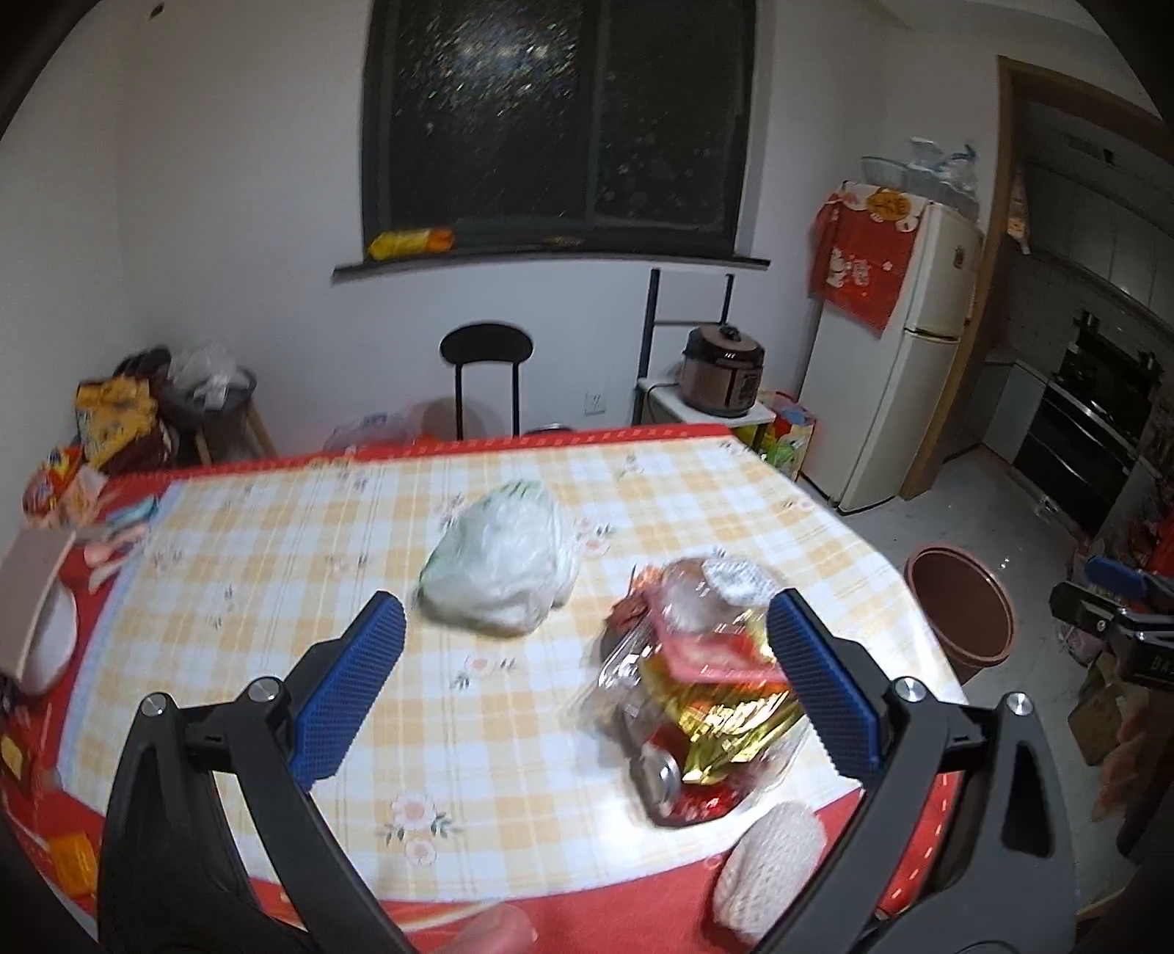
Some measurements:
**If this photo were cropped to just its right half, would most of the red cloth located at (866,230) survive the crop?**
Yes

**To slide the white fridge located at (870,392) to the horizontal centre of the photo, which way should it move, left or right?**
Left

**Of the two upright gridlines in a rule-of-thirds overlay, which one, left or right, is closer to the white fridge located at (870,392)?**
Right

